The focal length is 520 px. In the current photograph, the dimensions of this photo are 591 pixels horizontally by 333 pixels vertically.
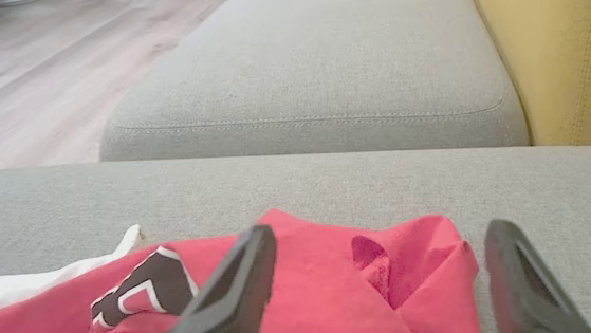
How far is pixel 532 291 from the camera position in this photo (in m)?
0.084

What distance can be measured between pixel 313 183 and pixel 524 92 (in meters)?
0.384

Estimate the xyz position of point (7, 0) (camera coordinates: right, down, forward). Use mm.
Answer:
(-1629, -946, 3268)

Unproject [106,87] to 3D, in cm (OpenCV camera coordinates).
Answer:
(-62.4, -26.2, 186.5)

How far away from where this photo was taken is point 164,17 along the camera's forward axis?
8.697 feet

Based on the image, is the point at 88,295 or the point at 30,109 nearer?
the point at 88,295

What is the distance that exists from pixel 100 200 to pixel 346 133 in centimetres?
29.1

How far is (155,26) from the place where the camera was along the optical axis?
2518mm

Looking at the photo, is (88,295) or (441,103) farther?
(441,103)

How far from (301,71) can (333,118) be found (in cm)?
10.4

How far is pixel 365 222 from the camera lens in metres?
0.358

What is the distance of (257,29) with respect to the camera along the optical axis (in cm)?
88.3

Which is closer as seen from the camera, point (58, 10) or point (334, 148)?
point (334, 148)

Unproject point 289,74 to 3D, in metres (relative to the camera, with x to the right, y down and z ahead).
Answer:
(-0.006, -0.122, 0.707)

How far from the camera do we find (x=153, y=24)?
255.9 cm

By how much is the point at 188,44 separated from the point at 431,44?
0.389 m

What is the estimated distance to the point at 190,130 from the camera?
2.213 feet

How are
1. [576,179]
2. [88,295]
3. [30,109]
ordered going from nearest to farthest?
[88,295] < [576,179] < [30,109]

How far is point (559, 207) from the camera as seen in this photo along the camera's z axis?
0.344 m

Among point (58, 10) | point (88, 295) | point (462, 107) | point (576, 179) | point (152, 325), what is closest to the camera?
point (152, 325)

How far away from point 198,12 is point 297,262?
2.604m

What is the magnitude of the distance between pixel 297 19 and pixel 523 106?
41.5 cm

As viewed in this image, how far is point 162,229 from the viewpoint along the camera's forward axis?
39.2 cm
